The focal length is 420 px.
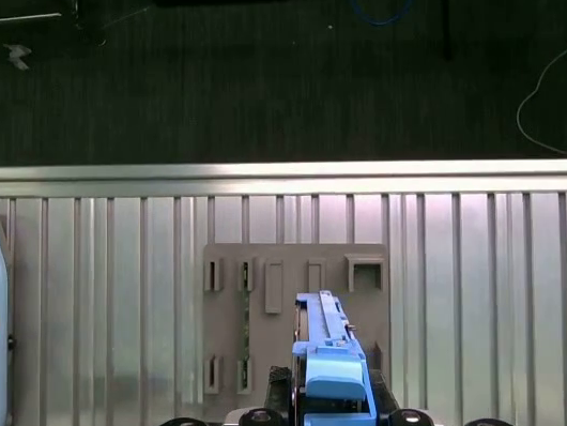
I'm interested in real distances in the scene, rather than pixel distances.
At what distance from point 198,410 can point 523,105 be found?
50.72 inches

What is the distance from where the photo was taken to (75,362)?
1.644 ft

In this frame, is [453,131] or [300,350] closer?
[300,350]

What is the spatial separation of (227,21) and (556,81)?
3.473ft

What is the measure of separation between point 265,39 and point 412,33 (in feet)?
1.523

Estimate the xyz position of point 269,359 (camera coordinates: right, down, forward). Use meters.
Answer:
(-0.016, 0.163, 0.475)

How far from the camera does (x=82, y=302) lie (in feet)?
1.644

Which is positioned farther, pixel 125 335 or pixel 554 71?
pixel 554 71

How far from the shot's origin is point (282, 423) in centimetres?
10.6

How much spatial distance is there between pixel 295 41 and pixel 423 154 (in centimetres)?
53.9

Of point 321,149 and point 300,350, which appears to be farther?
point 321,149

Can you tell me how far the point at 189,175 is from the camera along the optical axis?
1.614 feet

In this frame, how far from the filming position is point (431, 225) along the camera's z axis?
1.550ft

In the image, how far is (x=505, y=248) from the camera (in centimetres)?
46.6

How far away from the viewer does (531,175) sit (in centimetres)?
46.4

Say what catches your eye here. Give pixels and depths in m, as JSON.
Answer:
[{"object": "grey moulded holder", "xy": [279, 315], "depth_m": 0.473}]

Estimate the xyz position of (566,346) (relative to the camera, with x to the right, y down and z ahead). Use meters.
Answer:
(0.317, 0.149, 0.458)

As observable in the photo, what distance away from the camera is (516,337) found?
0.462m
